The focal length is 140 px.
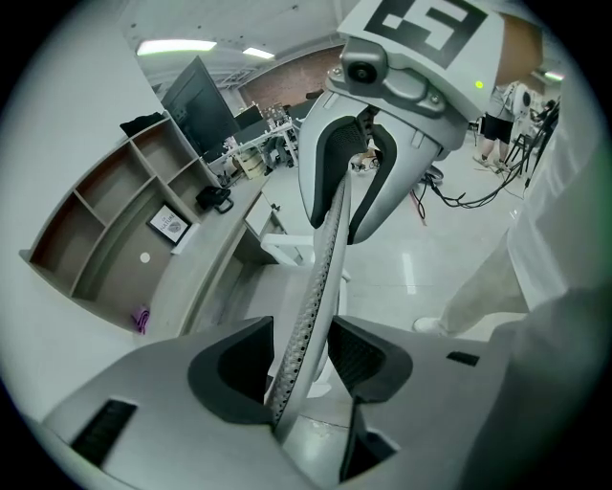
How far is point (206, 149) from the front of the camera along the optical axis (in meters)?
1.021

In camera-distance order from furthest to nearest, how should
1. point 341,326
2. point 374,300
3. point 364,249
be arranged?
point 364,249, point 374,300, point 341,326

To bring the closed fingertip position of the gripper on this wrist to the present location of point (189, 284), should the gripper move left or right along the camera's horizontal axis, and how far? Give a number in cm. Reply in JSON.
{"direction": "left", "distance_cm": 40.7}

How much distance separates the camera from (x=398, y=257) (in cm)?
93.8

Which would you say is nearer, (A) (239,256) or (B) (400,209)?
(A) (239,256)

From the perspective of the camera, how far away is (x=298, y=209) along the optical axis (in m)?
1.723

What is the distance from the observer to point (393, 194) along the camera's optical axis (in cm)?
10.0

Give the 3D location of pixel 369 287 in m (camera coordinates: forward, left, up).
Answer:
(0.890, -0.429, -0.285)

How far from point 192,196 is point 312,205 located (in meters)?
0.942

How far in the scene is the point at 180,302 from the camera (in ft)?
1.244

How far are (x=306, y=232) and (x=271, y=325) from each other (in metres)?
1.394

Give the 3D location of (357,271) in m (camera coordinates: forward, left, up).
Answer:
(0.987, -0.373, -0.191)

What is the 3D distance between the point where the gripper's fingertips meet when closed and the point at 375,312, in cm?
88.0

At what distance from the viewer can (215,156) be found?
2784 mm

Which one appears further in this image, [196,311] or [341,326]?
[196,311]

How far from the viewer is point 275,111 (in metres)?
1.971

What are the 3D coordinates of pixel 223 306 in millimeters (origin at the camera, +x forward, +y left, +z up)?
(851, 546, -417)

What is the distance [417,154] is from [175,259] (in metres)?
0.885

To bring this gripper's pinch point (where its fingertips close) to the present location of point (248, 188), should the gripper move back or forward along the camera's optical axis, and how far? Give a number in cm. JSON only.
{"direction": "forward", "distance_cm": 61.9}

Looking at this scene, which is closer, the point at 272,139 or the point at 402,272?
the point at 402,272

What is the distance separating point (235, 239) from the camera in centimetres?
57.4

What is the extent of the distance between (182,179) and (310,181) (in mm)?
946

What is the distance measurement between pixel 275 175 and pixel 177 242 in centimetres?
246.4

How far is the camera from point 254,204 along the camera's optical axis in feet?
2.214

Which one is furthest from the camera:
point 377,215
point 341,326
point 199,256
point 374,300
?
point 374,300

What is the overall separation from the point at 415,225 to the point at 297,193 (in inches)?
58.45

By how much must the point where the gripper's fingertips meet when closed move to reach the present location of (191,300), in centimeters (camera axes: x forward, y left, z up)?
(26.1, 36.4, -12.2)
